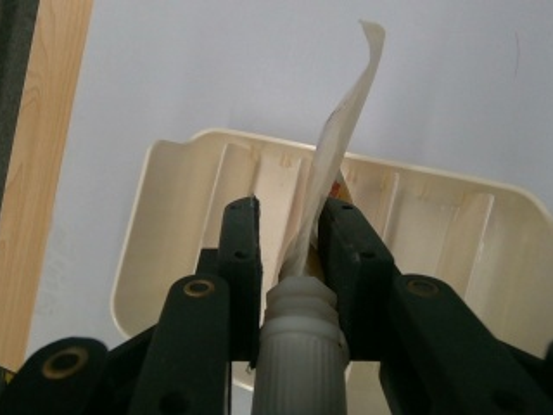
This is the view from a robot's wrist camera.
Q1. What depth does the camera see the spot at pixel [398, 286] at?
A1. Looks like 0.075 metres.

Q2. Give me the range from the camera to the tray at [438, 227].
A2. About 0.267 metres from the camera.

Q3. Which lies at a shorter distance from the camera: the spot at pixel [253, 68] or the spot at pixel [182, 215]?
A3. The spot at pixel [182, 215] is closer.

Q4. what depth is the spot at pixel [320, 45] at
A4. I'd say 0.289 metres.

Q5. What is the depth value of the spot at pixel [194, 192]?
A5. The spot at pixel [194, 192] sits about 0.267 metres away.

